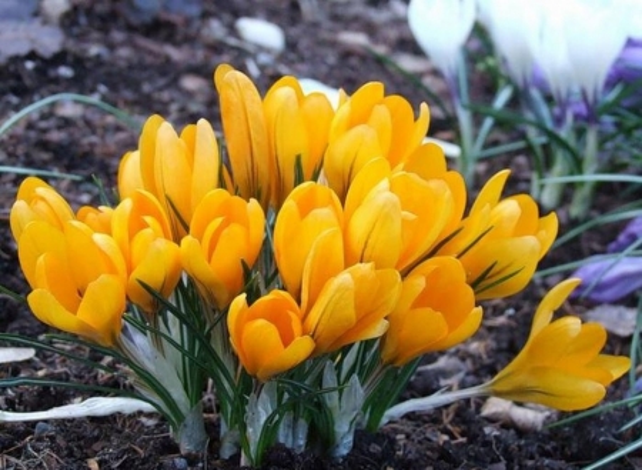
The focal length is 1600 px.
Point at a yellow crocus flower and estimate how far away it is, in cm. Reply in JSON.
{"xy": [244, 135], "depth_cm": 38.7}
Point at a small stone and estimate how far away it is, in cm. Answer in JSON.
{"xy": [261, 33], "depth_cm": 74.6}
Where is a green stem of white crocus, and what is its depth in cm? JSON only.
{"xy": [464, 119], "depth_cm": 61.7}
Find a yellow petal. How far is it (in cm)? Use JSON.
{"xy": [552, 389], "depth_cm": 39.8}
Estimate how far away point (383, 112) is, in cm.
38.8
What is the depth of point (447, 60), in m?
0.604
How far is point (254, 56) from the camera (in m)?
0.732
